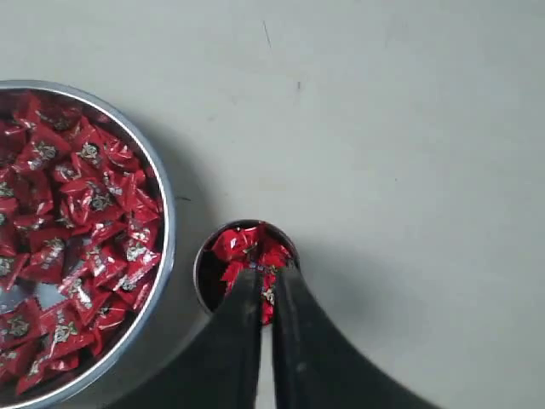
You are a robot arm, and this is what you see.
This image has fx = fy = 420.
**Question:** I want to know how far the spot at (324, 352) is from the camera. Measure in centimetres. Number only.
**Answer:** 7.5

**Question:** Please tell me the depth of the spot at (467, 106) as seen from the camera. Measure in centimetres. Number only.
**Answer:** 38.0

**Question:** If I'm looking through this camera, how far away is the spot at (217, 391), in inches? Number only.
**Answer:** 2.5

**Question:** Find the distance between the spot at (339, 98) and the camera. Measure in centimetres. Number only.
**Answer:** 37.3

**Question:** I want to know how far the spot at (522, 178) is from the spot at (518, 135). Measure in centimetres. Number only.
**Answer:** 3.9

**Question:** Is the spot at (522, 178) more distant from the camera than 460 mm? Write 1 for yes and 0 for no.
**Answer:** 0

